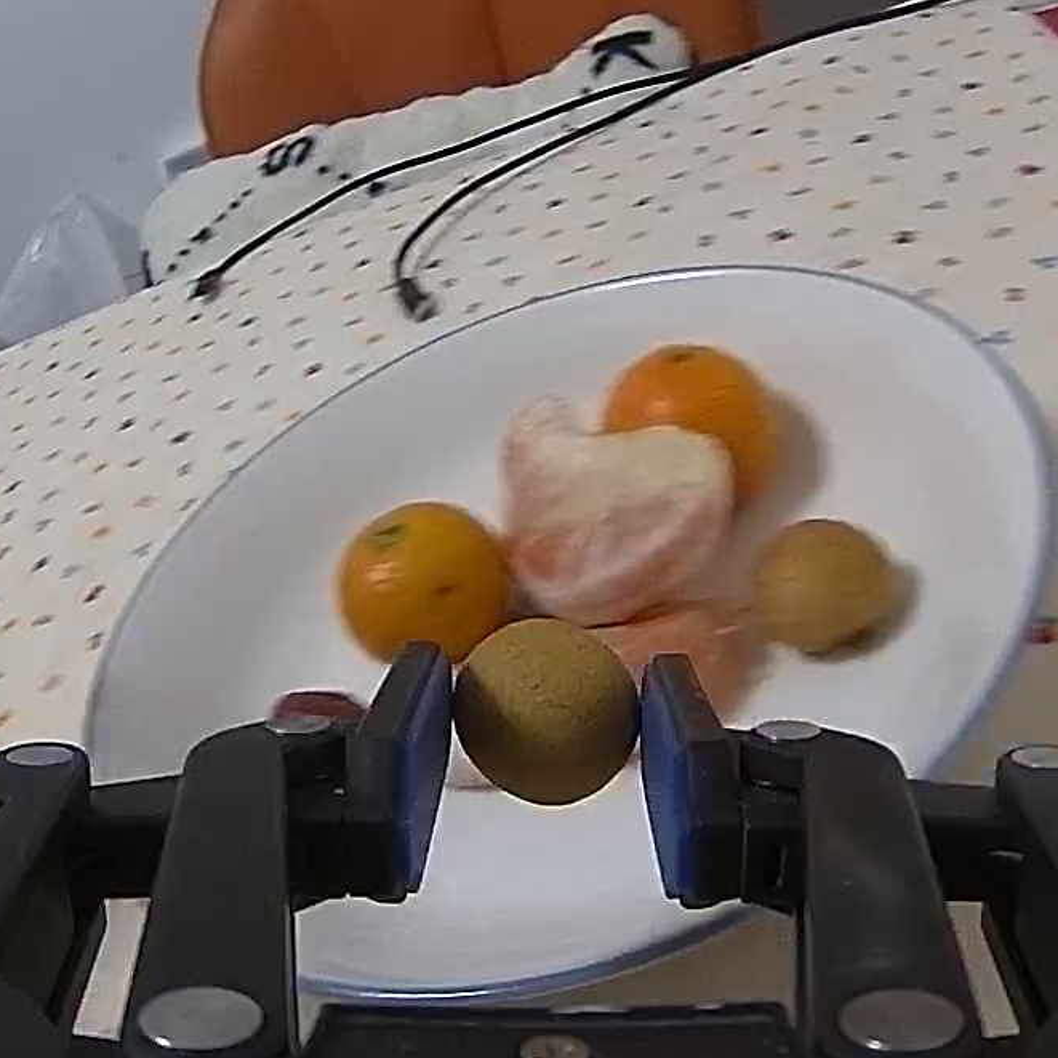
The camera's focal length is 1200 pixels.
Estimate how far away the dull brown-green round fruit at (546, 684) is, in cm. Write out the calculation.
Actual size: about 2.1 cm
Endpoints: (546, 618), (546, 805)
Size in the image = 805 - 618 = 187 px
Distance = focal length * actual size / size in the image = 1200 * 2.1 / 187 = 13.5 cm
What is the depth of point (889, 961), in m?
0.063
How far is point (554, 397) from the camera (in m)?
0.296
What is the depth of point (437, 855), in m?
0.222
